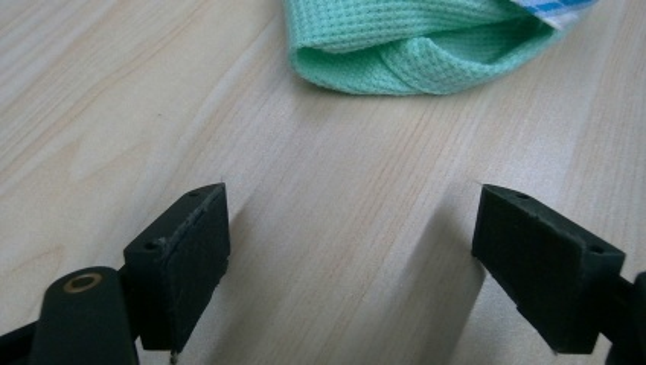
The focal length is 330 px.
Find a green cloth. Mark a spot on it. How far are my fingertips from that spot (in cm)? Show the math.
Where the fingertips would meet: pixel (351, 204), depth: about 11.4 cm
Green cloth: pixel (390, 47), depth: about 11.5 cm
Forward = object depth - fingertip depth = 11.5 - 11.4 = 0.1 cm
Right of the fingertips: about 1.4 cm
Down from the fingertips: about -5.5 cm
Straight-line distance = sqrt(forward^2 + right^2 + down^2) = sqrt(0.1^2 + 1.4^2 + (-5.5)^2) = 5.7 cm
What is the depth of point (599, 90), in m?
0.12
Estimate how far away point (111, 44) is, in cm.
12.9
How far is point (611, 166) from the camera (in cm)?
11.5
